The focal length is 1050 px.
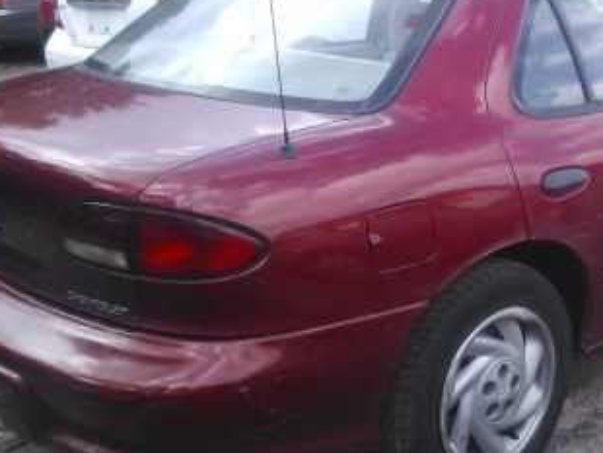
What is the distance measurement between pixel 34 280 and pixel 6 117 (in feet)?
1.68

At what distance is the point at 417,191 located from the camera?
2647 mm

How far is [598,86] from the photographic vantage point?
3227 mm

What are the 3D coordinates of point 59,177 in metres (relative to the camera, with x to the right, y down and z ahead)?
(-0.58, -0.12, 2.61)

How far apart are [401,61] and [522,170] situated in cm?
45

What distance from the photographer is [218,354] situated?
2.45 metres

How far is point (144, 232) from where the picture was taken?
2.45 m

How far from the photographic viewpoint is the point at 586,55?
3.23 m

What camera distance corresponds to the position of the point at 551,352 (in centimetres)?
311

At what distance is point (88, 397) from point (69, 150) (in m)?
0.61

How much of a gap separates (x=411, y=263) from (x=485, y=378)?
19.1 inches

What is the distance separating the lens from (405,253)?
2.62m

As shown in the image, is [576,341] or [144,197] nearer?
[144,197]

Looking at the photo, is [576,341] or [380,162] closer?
[380,162]

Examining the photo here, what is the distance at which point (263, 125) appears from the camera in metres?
2.74

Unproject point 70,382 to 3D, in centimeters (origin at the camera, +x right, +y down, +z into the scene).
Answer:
(-54, 36, 253)

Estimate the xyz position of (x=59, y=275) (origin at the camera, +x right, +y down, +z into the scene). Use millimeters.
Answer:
(-594, 121, 2678)

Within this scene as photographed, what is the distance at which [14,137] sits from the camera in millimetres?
2841

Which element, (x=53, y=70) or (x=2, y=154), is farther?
(x=53, y=70)

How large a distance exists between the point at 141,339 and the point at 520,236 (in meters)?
1.06

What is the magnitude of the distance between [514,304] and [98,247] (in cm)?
115

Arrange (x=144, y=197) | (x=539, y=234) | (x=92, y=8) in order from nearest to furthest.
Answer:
(x=144, y=197)
(x=539, y=234)
(x=92, y=8)

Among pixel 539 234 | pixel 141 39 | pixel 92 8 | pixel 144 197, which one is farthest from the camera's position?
pixel 92 8
